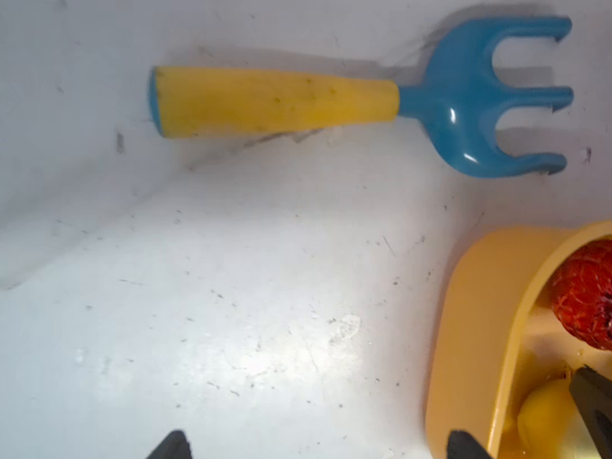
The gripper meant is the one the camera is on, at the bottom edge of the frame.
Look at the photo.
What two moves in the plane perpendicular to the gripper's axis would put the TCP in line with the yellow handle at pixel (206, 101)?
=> left: 4.5 cm / up: 6.6 cm
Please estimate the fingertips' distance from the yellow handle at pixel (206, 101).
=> roughly 11.9 cm
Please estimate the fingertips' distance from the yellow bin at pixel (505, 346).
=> roughly 9.3 cm
